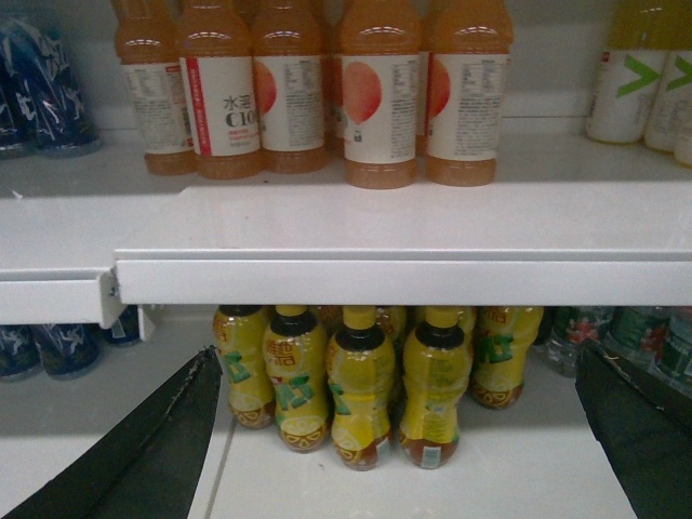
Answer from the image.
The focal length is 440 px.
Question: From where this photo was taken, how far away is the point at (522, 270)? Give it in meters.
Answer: 0.271

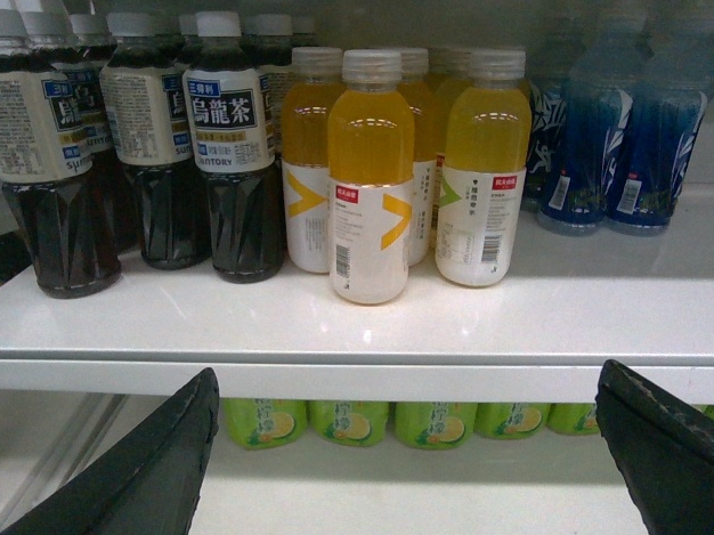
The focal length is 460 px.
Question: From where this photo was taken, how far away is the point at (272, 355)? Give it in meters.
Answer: 0.328

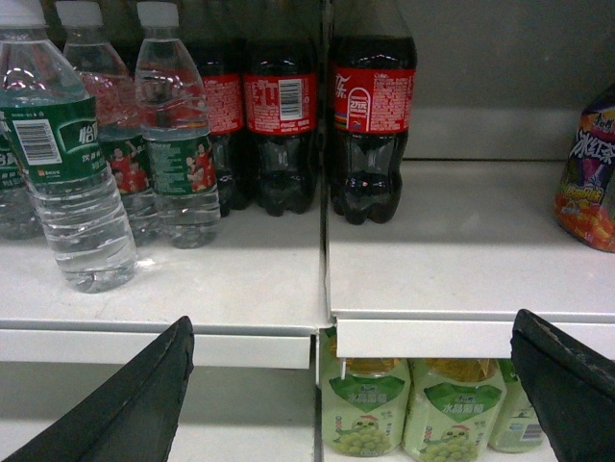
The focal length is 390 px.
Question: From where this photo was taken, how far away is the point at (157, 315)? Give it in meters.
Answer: 0.319

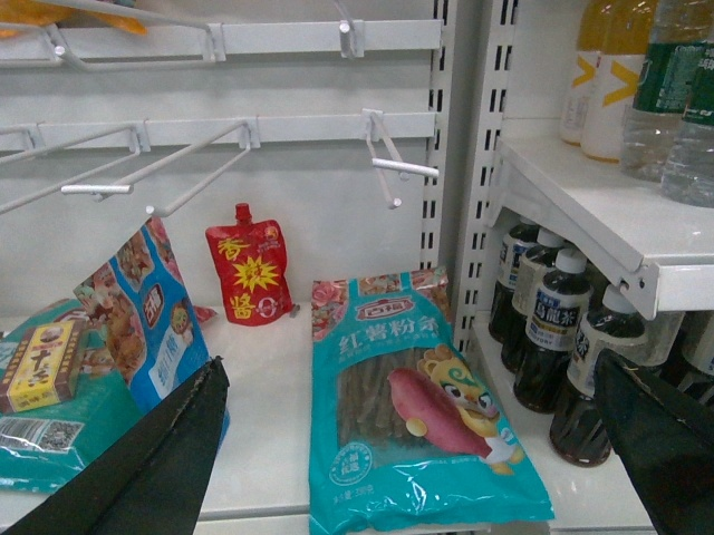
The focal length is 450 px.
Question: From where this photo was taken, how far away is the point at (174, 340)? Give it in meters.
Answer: 0.414

